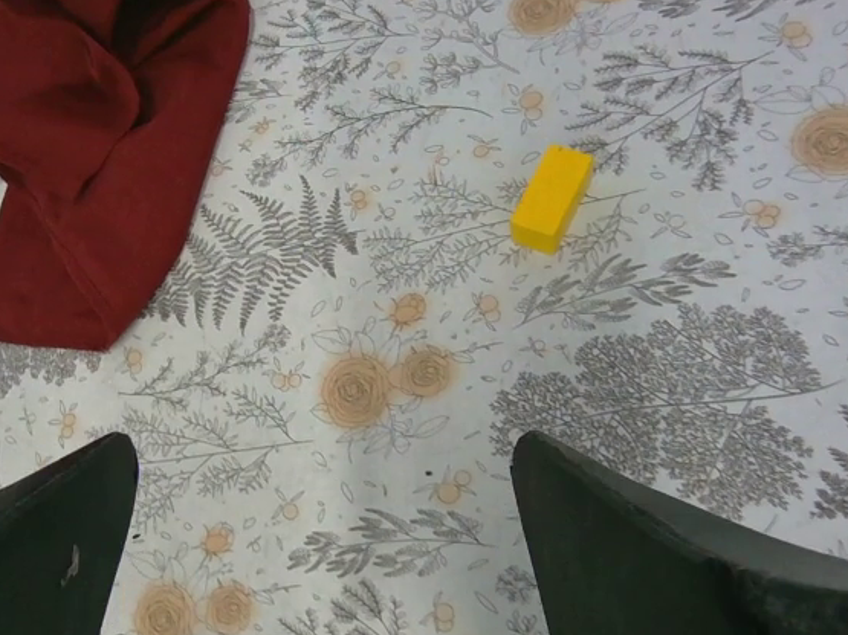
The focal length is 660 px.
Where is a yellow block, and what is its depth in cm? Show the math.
Location: (556, 190)
Edge pixels: (528, 247), (575, 149)
Apparent size = √((575 − 528)² + (247 − 149)²) = 109 px
Real size ≈ 5.6 cm
Distance = focal length × real size / apparent size = 660 × 5.6 / 109 = 33.9 cm
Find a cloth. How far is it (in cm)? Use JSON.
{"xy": [103, 72], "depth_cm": 45.8}
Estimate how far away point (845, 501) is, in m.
0.29
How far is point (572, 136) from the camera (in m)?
0.38
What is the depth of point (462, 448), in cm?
35.2
